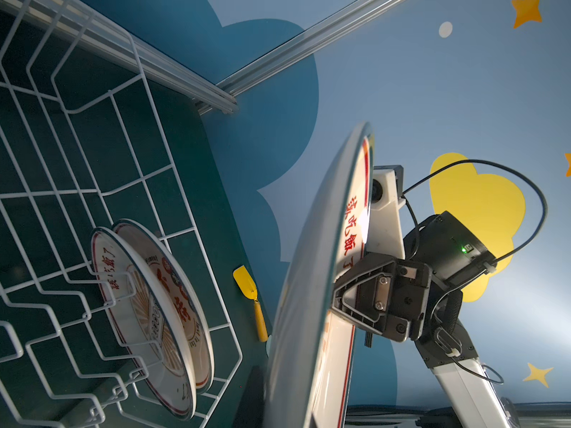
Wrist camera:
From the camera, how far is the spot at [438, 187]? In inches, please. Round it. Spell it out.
twenty-four inches
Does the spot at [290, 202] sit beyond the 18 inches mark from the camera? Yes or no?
yes
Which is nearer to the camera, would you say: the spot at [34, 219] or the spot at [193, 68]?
the spot at [34, 219]
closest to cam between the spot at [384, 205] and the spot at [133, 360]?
the spot at [384, 205]
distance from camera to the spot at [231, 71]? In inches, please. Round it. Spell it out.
twenty-four inches
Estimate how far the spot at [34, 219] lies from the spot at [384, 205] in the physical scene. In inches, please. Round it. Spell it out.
fourteen inches
